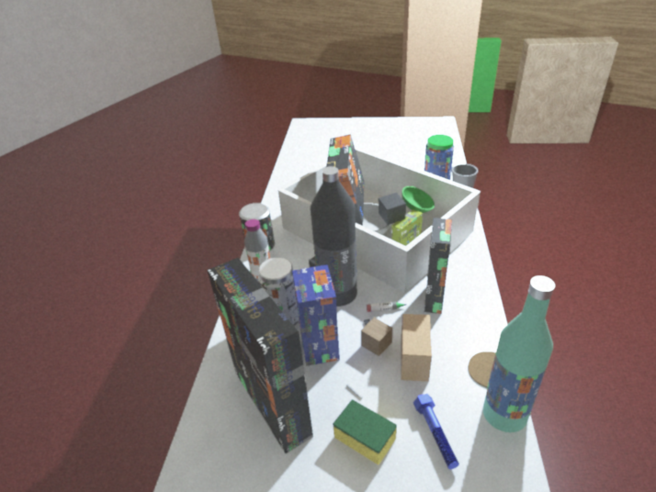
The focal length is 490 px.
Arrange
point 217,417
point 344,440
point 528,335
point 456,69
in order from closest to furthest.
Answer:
point 528,335, point 344,440, point 217,417, point 456,69

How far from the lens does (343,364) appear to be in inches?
37.03

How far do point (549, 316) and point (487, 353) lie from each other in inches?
43.38

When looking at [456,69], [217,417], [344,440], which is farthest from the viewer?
[456,69]

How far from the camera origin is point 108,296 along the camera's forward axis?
212.5 centimetres

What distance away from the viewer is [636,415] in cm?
152.8

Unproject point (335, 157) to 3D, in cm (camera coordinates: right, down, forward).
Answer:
(1.9, -21.4, 118.3)

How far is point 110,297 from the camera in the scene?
2.120 meters

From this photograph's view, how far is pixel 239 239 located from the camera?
2406 millimetres

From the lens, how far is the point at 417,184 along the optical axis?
1295 millimetres

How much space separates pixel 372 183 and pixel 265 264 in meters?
0.556

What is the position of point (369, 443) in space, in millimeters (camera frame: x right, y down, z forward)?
(66, 311, 764)

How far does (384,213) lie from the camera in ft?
3.843

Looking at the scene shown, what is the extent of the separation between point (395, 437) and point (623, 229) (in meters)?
2.011

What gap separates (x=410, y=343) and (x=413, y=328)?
0.039 meters

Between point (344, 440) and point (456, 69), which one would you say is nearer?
point (344, 440)

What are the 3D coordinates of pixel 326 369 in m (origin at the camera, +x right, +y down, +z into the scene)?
(-0.002, 0.237, 0.934)

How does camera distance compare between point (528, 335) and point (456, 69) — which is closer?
point (528, 335)

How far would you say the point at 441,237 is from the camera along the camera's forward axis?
93.5 centimetres

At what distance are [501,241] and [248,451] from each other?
177.3 cm

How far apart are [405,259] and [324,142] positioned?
80.2 centimetres

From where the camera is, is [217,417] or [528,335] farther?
[217,417]

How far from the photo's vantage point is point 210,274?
0.769m
